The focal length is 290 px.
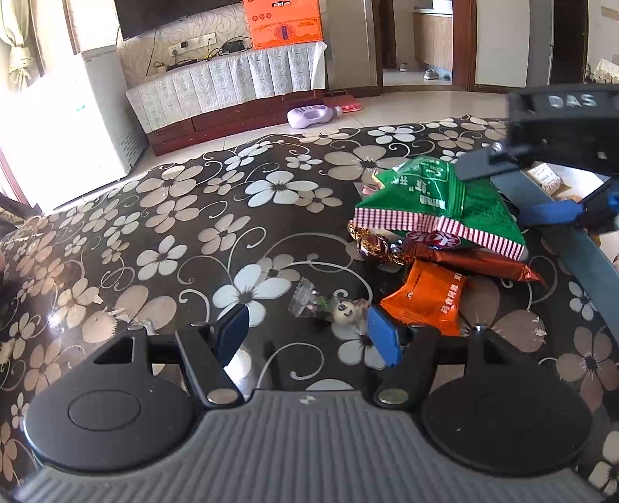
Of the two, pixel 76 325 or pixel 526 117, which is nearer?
pixel 526 117

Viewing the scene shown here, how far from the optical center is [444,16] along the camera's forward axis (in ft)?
6.574

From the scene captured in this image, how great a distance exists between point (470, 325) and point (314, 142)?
0.312m

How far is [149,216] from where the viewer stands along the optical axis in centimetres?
31.1

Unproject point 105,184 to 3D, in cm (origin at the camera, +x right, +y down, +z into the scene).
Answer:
(-124.4, -36.0, 142.5)

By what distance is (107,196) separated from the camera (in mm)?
375

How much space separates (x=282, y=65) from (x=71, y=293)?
159.3 centimetres

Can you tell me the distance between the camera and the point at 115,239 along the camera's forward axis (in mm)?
288

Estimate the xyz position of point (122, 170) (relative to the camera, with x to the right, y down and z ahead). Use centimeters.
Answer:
(-109.1, -42.9, 140.6)

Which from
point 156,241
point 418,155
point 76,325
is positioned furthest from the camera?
point 418,155

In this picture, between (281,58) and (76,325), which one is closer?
(76,325)

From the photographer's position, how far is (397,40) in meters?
2.680

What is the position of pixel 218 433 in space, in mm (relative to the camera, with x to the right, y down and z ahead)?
(-19, 39, 48)

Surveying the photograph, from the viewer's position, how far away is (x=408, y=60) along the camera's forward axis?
2.855 m

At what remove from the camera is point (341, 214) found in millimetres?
261

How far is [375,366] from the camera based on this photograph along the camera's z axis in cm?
15.4

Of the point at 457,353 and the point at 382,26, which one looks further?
the point at 382,26

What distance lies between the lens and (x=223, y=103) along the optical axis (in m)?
1.513

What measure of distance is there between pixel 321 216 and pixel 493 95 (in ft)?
9.305

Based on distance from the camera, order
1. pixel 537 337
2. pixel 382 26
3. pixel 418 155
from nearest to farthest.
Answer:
1. pixel 537 337
2. pixel 418 155
3. pixel 382 26

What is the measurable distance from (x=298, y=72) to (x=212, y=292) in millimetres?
1611

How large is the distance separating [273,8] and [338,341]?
5.523 ft

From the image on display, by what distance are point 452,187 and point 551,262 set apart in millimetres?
138
